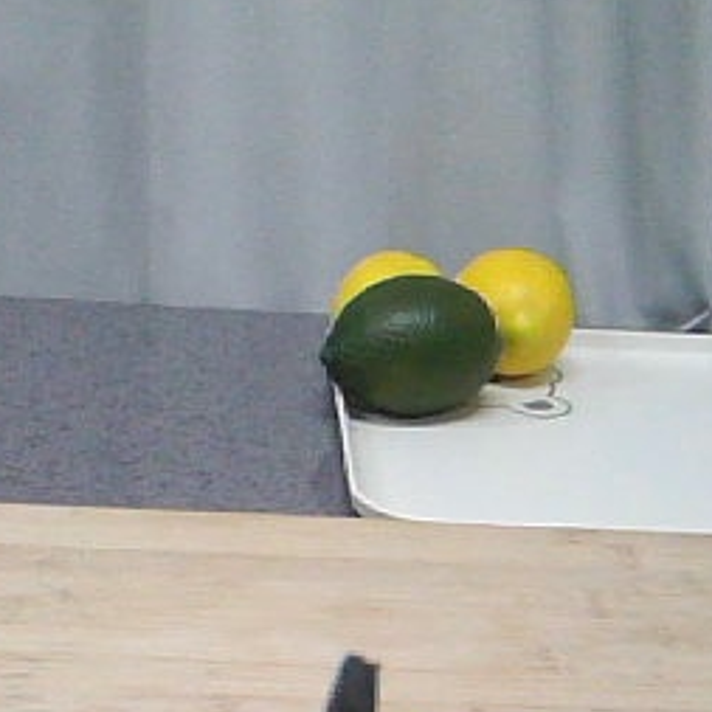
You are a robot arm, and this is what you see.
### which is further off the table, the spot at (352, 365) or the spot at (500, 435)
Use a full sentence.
Of the spot at (352, 365) and the spot at (500, 435), the spot at (352, 365) is higher.

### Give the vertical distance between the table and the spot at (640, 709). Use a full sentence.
Relative to the table, the height of the spot at (640, 709) is 0.016 meters.

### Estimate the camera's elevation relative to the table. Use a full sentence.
The lens's height over the table is 0.244 meters.

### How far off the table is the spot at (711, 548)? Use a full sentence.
The spot at (711, 548) is 0.015 meters above the table.

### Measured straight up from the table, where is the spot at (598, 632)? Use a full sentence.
The spot at (598, 632) is 0.016 meters above the table.

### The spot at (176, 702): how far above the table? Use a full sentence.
The spot at (176, 702) is 0.017 meters above the table.

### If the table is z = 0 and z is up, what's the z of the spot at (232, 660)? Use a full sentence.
Relative to the table, the height of the spot at (232, 660) is 0.017 meters.

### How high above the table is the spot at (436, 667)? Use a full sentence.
Relative to the table, the height of the spot at (436, 667) is 0.016 meters.

